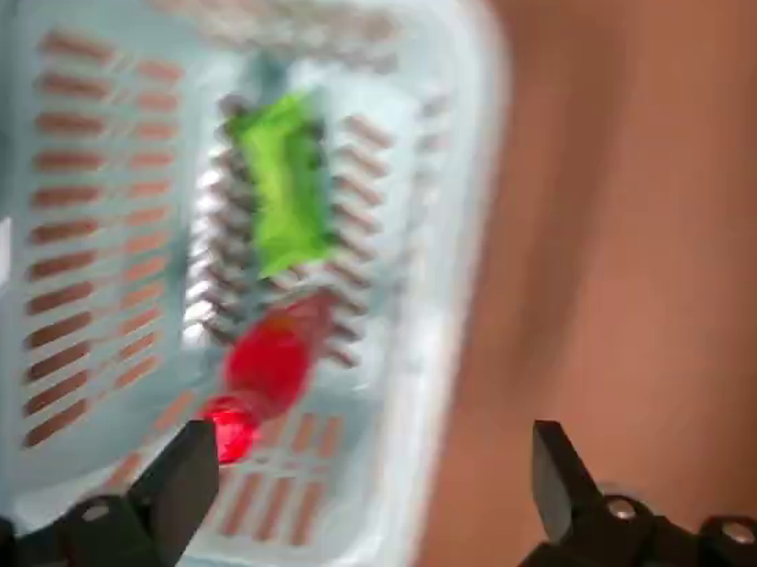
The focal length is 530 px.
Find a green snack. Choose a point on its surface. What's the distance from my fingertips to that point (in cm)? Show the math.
Where the fingertips would meet: at (378, 425), depth: about 15.6 cm
Green snack: at (273, 136), depth: about 36.1 cm
Ahead = object depth - fingertip depth = 36.1 - 15.6 = 20.5 cm
Right of the fingertips: about -8.3 cm
Down from the fingertips: about -12.4 cm
Total distance = sqrt(ahead^2 + right^2 + down^2) = sqrt(20.5^2 + (-8.3)^2 + (-12.4)^2) = 25.4 cm
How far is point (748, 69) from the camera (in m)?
0.38
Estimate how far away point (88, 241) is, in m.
0.31
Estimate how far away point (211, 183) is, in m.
0.40
